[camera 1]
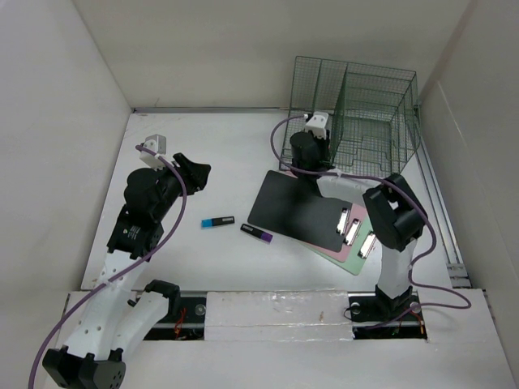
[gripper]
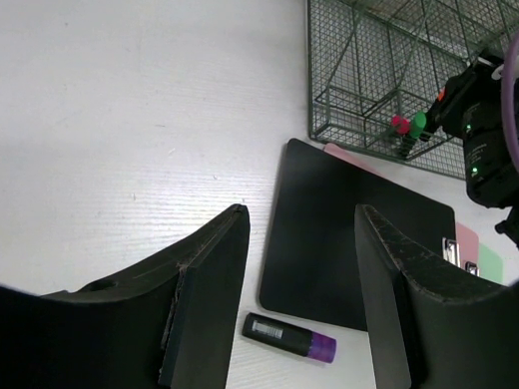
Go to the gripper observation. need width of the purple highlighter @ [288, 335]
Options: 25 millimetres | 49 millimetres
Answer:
25 millimetres
